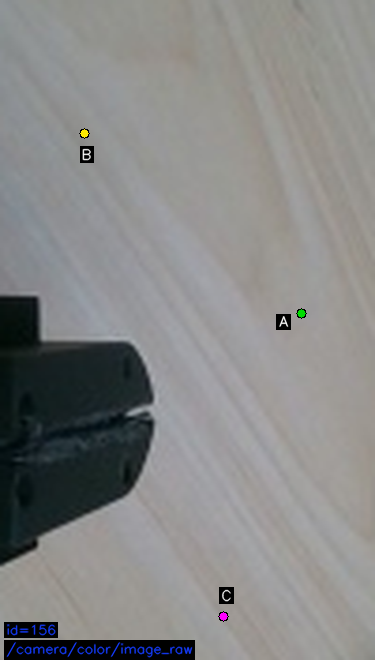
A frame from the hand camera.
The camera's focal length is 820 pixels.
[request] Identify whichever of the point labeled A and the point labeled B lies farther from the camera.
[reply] The point labeled A lies farther out.
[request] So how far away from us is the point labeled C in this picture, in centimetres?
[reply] About 19.6 centimeters from the camera.
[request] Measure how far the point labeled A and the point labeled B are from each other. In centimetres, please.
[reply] Best guess: 7.1 centimeters.
